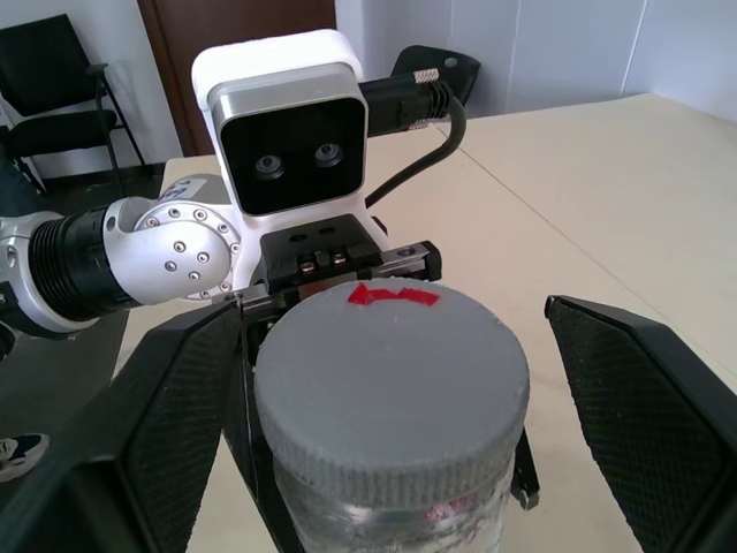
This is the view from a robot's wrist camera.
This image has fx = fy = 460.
true distance the spot at x=442, y=377 to the grey ribbed lid located at x=390, y=381 (centimeters): 0.9
the spot at x=403, y=388 z-depth (centimeters): 7.2
camera range to the grey ribbed lid located at x=390, y=381 (centimeters): 7.3
nearest to cam (the spot at x=607, y=460|the spot at x=655, y=307): spot at x=607, y=460
depth of the spot at x=646, y=470 (centimeters): 6.8
the spot at x=152, y=375 z-depth (centimeters): 6.4
straight-line distance the spot at x=152, y=375 to the spot at x=646, y=470 (centimeters): 7.5
the spot at x=412, y=82 range from camera (centimeters): 14.4
